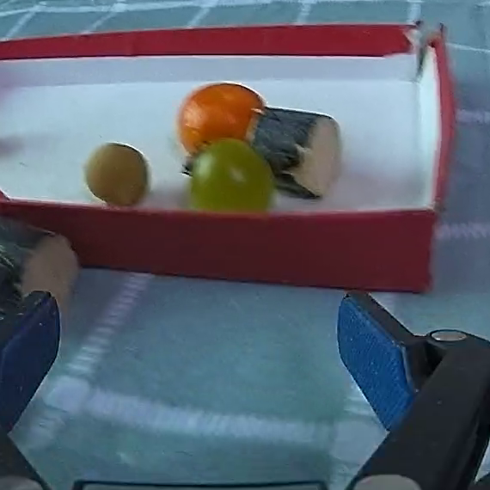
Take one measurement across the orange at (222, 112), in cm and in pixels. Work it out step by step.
Actual span: about 4.3 cm
Endpoints: (177, 125), (262, 101)
Span in pixels = sqrt((262 - 177)^2 + (125 - 101)^2) = 88 px
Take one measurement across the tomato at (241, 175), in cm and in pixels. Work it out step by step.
Actual span: about 3.3 cm
Endpoints: (190, 175), (272, 175)
Span in pixels = 272 - 190 = 82 px
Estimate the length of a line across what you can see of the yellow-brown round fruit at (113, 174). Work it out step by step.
Actual span: about 2.8 cm
Endpoints: (84, 174), (148, 174)
Span in pixels = 148 - 84 = 64 px
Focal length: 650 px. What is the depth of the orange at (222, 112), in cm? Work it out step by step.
Depth = focal length * actual span / span in pixels = 650 * 4.3 / 88 = 31.8 cm
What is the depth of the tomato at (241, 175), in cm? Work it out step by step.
Depth = focal length * actual span / span in pixels = 650 * 3.3 / 82 = 26.2 cm
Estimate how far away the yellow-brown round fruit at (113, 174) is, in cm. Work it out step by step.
Depth = focal length * actual span / span in pixels = 650 * 2.8 / 64 = 28.4 cm
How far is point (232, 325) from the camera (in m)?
0.215
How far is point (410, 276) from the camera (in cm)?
21.3
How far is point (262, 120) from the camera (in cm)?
27.8
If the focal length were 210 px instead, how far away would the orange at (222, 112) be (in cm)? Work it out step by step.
Depth = focal length * actual span / span in pixels = 210 * 4.3 / 88 = 10.3 cm
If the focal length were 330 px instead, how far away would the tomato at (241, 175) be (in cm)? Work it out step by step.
Depth = focal length * actual span / span in pixels = 330 * 3.3 / 82 = 13.3 cm
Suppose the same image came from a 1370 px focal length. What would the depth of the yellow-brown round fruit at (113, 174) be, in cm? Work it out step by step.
Depth = focal length * actual span / span in pixels = 1370 * 2.8 / 64 = 59.9 cm
